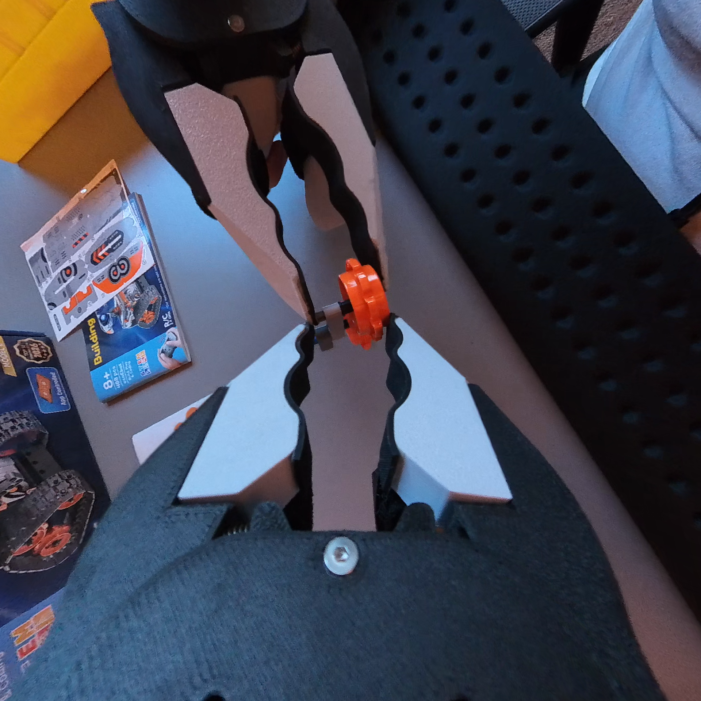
From this vantage point, how far off is the booklet at column 133, row 322?
A. 0.154 m B. 0.300 m
B. 0.300 m
Is it the spot at column 478, row 414 or the sticker sheet at column 83, row 258 that's closer to the camera?
A. the spot at column 478, row 414 B. the sticker sheet at column 83, row 258
A. the spot at column 478, row 414
Tell me the distance between the camera and the orange wheel at column 362, row 303.
A. 0.130 m B. 0.072 m C. 0.425 m D. 0.235 m
A. 0.130 m
Give me the depth of the sleeve at column 652, row 114.
A. 0.191 m B. 0.114 m
A. 0.191 m
